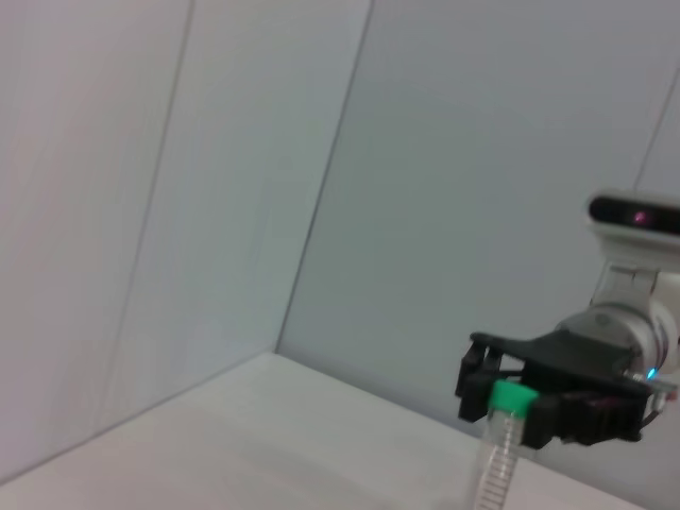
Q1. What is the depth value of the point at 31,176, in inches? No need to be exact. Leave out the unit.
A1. 17

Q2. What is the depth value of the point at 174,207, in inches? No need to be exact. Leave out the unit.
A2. 23

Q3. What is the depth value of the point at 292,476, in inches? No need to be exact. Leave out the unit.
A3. 25

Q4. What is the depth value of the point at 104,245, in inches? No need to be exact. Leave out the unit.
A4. 21

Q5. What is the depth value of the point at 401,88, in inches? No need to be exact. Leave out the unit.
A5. 34

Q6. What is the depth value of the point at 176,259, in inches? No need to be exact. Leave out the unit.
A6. 25

